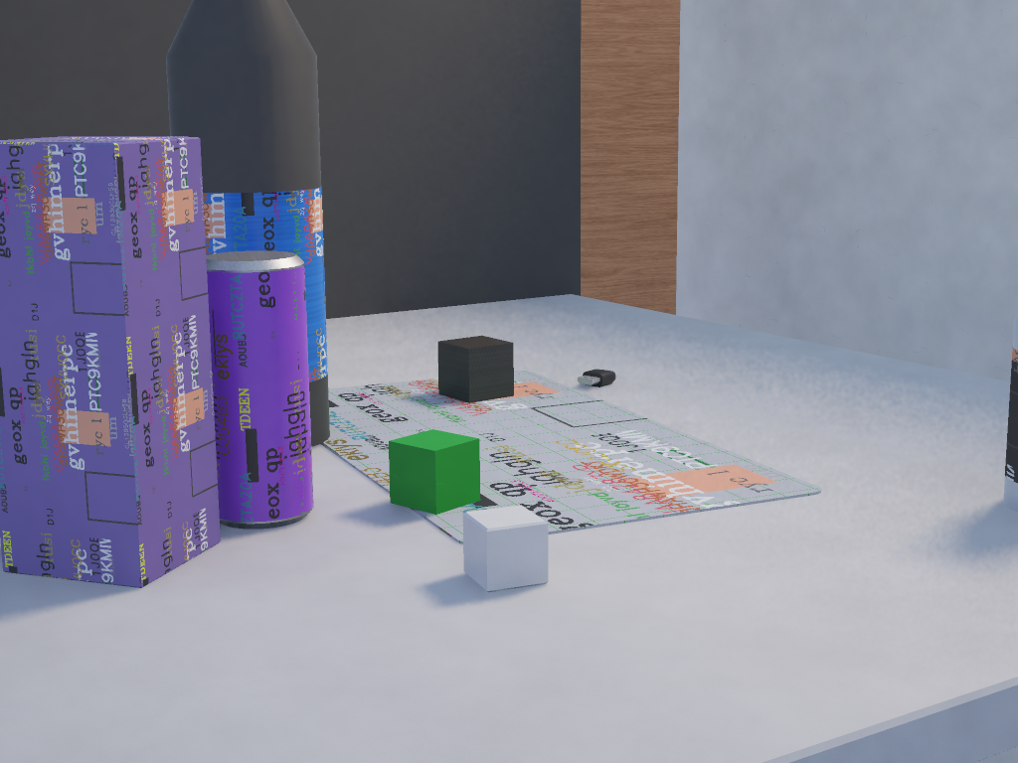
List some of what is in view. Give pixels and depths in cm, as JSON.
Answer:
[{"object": "block", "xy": [505, 548], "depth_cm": 63.1}, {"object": "can", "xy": [260, 387], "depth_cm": 70.8}]

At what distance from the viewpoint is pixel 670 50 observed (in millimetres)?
3279

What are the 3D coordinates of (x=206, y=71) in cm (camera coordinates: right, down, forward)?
(-17.1, -17.5, 82.3)

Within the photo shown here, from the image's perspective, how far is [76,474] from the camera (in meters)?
0.64

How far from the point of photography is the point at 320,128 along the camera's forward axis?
1341mm

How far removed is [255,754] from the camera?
48.1 cm

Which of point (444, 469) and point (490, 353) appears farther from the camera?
point (490, 353)

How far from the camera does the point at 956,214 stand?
4.212 feet

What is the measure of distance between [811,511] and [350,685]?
304 mm

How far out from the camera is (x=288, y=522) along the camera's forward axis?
730mm

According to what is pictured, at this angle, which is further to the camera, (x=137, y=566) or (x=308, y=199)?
(x=308, y=199)

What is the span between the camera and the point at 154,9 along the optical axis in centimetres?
124.1

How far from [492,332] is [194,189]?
64.6cm

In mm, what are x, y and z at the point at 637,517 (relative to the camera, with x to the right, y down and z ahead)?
(65, 68, 736)

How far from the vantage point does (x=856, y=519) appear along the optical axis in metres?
0.73

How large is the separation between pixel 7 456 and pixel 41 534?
0.124 feet

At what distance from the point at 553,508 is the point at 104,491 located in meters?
0.23

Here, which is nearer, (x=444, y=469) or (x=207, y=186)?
(x=444, y=469)
